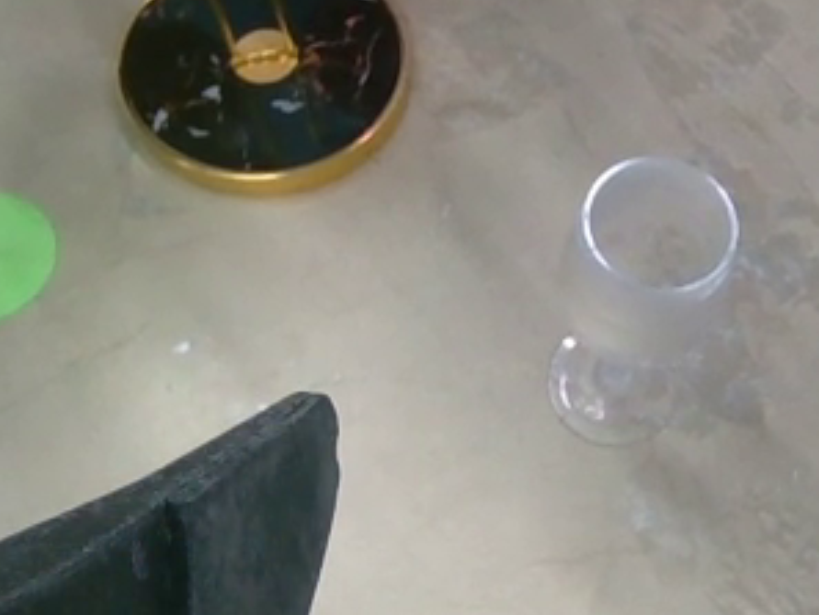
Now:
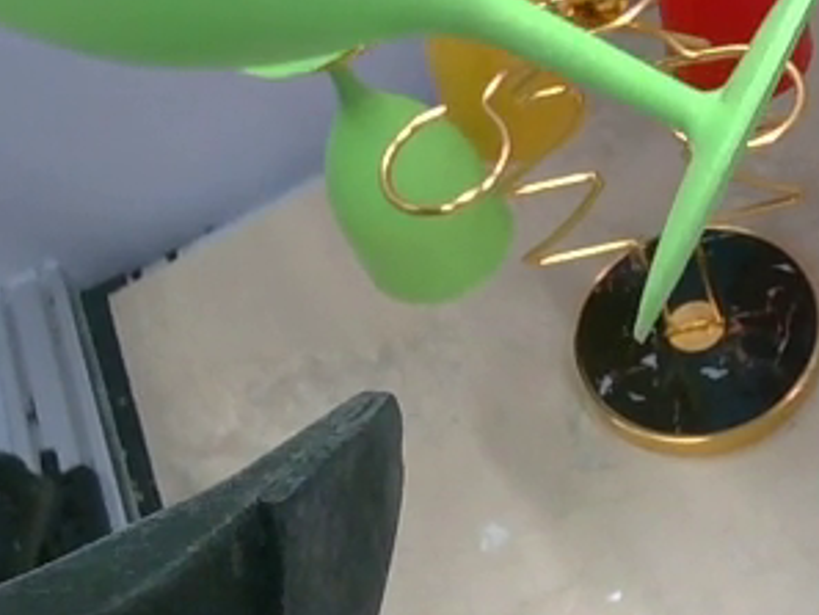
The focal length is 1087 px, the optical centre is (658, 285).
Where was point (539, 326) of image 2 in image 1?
[73, 59]
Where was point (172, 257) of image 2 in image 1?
out of view
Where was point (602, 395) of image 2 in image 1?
[156, 131]
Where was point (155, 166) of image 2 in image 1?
out of view
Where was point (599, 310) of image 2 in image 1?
[148, 38]
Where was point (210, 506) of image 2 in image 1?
on the gripper
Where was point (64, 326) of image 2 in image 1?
out of view
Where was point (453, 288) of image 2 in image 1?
out of view
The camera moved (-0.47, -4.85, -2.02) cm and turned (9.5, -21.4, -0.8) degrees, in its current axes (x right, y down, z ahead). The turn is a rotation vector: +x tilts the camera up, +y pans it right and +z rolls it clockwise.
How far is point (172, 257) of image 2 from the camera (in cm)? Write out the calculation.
Match in image 1: out of view, so can't triangulate
Estimated depth ~ 83.3 cm
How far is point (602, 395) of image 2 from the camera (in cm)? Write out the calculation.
Match in image 1: (156, 131)
Lens distortion: small
Corrected for the turn = (156, 131) rotated by (-9.5, 21.4, 0.8) degrees = (597, 316)
Shift in y = 316 - 395 = -79 px
Pixels from centre = 316 - 285 = 31 px
Depth = (focal length * move down - pixels from centre * move ahead) / shift = (1087 * (-4.85) - 31 * (-2.02)) / (-79) = (-5271.95 - (-62.62)) / (-79) = -5209.33 / (-79) = 65.9 cm
